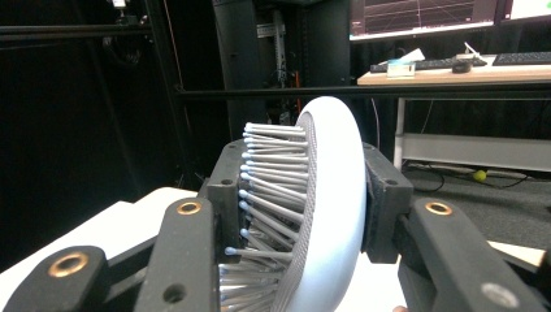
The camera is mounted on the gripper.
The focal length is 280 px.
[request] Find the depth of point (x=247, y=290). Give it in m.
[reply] ~0.088 metres
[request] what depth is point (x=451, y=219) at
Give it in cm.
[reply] ~6.6 centimetres
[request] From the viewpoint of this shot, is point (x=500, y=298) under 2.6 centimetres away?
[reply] no
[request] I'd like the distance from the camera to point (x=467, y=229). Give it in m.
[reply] ~0.062 metres
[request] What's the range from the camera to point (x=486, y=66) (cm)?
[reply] ~107.9 centimetres
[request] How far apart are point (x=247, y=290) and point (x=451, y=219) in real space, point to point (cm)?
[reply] ~6.1 centimetres
